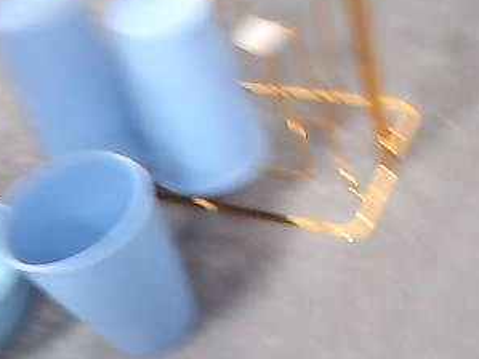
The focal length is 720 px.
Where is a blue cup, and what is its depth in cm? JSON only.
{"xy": [63, 237], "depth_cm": 41.0}
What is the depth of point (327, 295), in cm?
44.9
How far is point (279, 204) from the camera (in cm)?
50.5
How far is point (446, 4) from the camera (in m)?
0.612
